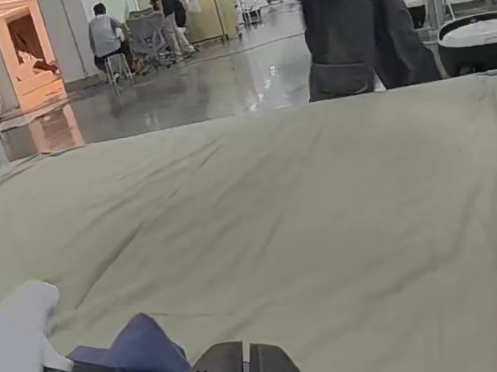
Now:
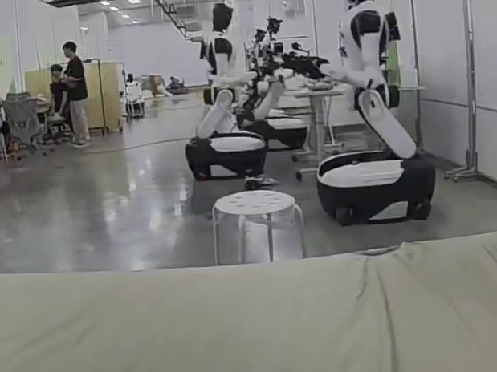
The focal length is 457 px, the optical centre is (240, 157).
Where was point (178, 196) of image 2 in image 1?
[303, 79]
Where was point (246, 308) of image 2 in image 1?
[365, 120]
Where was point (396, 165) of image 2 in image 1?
out of view
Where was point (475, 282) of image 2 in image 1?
out of view
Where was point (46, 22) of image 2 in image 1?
out of view
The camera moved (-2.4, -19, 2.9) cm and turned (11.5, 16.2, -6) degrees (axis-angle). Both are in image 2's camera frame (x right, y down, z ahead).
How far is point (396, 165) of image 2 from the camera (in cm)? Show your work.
Match in image 1: out of view, so can't triangulate
Estimated depth ~ 262.4 cm
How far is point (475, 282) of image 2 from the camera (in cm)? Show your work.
Match in image 1: out of view, so can't triangulate
Estimated depth ~ 90.2 cm
